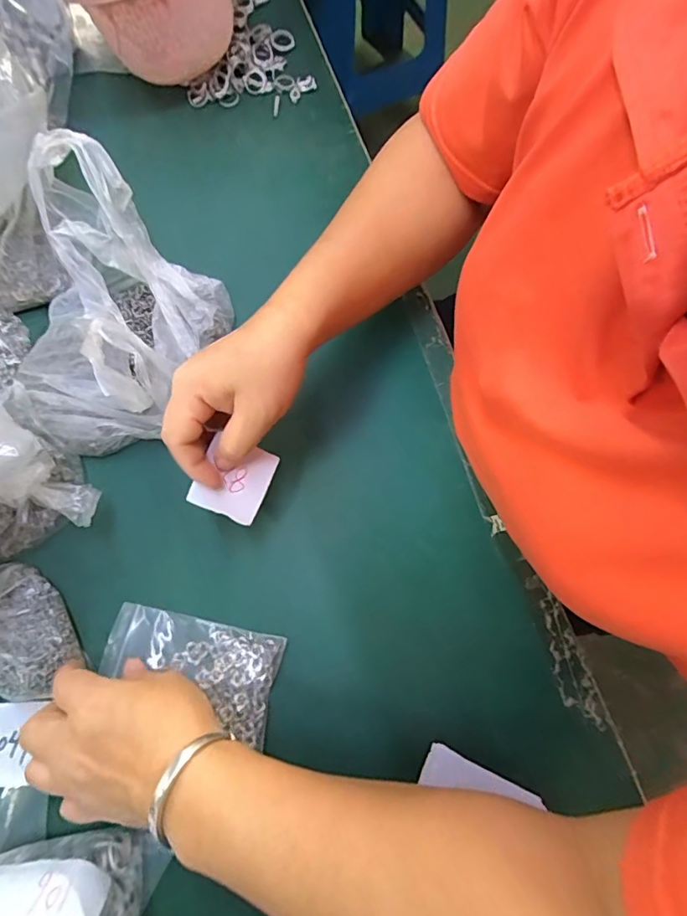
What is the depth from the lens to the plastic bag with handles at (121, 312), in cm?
36.2
